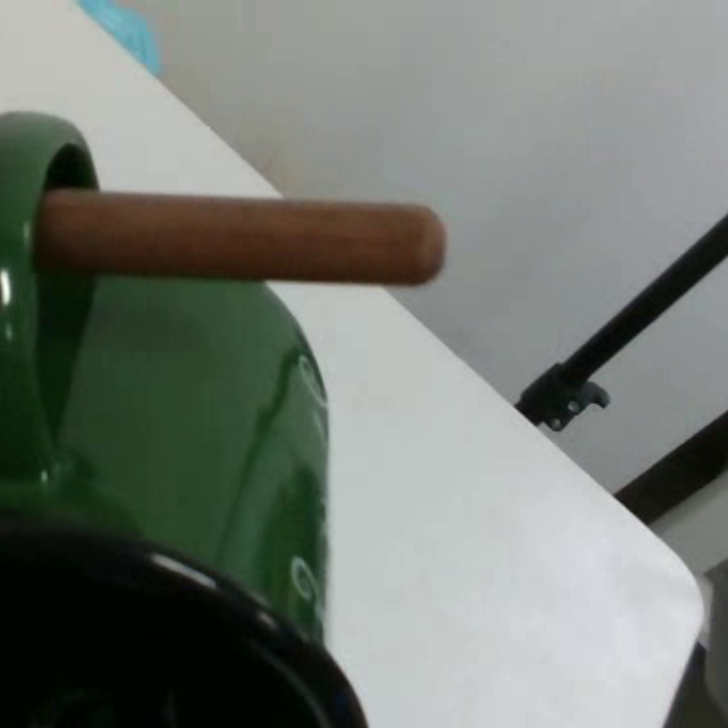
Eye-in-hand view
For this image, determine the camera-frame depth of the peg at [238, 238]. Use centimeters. 14.0 cm.
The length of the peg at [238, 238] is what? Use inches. 1.9 in.
